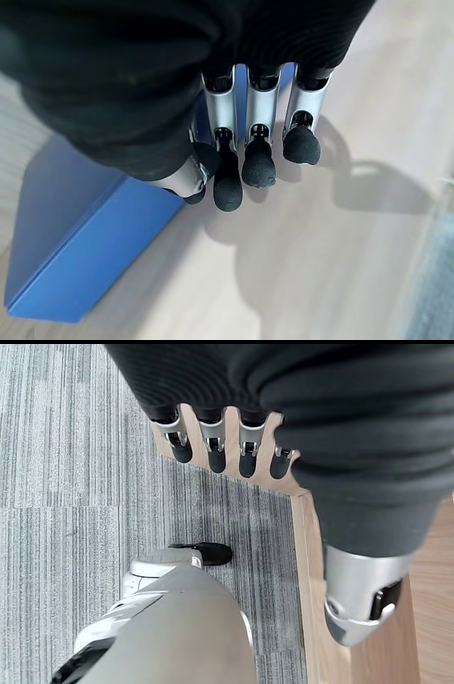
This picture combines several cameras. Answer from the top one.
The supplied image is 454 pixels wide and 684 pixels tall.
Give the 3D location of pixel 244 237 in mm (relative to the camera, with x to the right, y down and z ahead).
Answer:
(21, 43, 169)

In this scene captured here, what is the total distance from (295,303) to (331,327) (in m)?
0.020

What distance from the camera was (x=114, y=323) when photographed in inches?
7.35

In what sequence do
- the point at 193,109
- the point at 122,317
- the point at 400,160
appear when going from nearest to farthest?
the point at 193,109 → the point at 400,160 → the point at 122,317

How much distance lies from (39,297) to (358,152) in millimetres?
248

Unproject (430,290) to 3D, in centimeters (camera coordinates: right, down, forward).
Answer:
(10.5, 5.4, 10.9)

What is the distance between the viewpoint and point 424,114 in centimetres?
15.1

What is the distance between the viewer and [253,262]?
155mm

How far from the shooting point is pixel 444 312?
10.4cm

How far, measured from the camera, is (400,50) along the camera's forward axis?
189 millimetres

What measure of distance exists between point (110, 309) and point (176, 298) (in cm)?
7.0

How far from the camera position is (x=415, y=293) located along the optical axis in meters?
0.110

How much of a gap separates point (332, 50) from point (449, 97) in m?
0.142

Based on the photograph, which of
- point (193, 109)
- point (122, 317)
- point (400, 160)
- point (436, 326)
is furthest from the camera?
point (122, 317)

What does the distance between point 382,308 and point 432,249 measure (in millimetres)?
40

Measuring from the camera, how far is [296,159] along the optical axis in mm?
113

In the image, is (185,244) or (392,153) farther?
(185,244)

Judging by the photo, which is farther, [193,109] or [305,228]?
[305,228]

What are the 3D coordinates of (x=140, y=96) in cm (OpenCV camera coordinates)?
(-1.6, -1.8, 4.8)

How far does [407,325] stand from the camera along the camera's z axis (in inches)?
4.19

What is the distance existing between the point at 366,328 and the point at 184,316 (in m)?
0.113

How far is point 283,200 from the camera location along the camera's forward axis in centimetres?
16.9

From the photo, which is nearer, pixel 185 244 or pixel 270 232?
pixel 270 232
